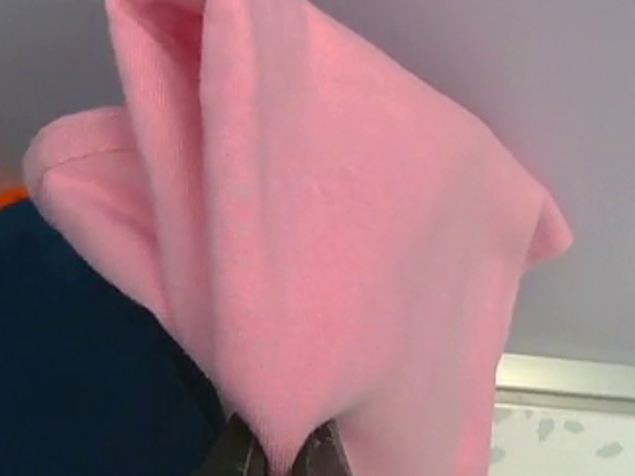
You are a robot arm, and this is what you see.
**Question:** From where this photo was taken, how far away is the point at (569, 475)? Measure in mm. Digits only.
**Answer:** 393

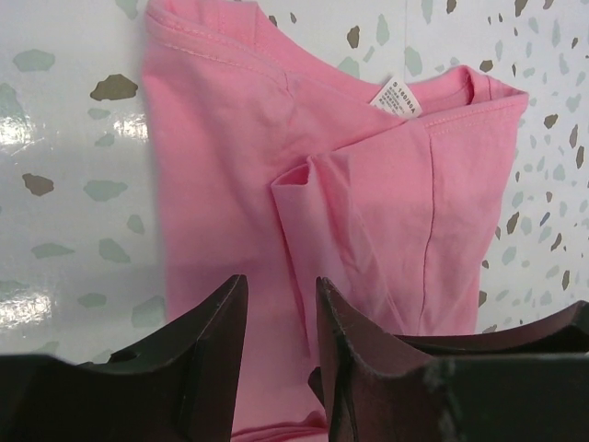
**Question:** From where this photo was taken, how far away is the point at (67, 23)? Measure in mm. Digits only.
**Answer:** 146

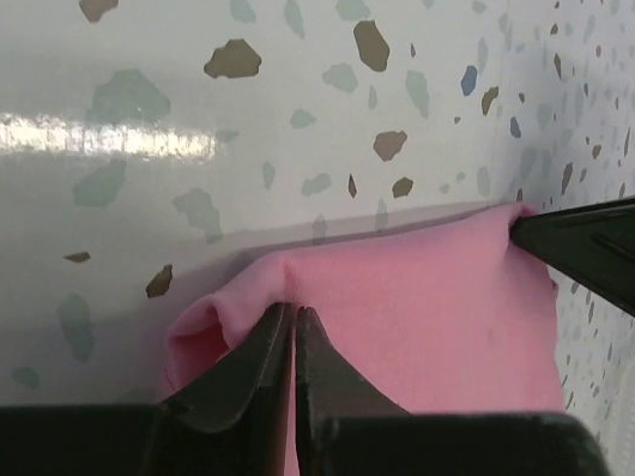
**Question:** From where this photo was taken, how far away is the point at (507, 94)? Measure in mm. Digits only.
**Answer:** 249

